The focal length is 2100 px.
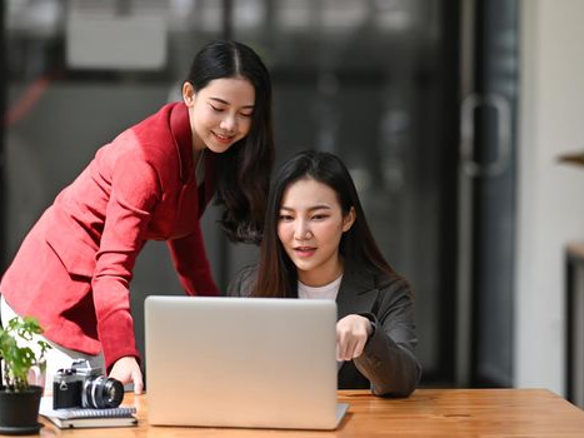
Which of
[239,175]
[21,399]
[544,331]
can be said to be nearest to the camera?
[21,399]

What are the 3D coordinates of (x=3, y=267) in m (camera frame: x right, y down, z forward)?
(-1.20, 0.20, 8.76)

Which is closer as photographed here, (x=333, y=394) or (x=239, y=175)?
(x=333, y=394)

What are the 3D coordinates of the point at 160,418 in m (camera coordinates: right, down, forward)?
(-0.23, 0.35, 3.64)

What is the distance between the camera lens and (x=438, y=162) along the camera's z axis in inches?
369

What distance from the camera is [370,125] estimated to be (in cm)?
935

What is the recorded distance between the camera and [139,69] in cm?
887

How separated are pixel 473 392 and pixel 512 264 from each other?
187 inches

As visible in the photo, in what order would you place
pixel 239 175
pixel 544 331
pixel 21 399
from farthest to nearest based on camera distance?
pixel 544 331 > pixel 239 175 > pixel 21 399

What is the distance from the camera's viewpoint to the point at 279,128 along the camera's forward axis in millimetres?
9197

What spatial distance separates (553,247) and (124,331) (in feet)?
15.4

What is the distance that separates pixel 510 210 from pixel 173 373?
18.0 feet

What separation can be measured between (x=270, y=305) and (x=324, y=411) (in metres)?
0.22

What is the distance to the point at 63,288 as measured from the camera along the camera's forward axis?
455 cm

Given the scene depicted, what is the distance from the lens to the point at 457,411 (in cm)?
393

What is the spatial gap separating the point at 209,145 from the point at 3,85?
4427mm

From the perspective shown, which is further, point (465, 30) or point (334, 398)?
point (465, 30)

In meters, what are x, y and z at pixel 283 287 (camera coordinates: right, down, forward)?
(-0.02, 0.14, 4.39)

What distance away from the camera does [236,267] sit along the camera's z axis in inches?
361

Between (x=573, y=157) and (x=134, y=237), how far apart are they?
3991 millimetres

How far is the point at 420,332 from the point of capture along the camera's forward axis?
31.3 ft

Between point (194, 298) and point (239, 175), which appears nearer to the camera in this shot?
point (194, 298)

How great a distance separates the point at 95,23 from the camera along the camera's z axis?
8790 mm
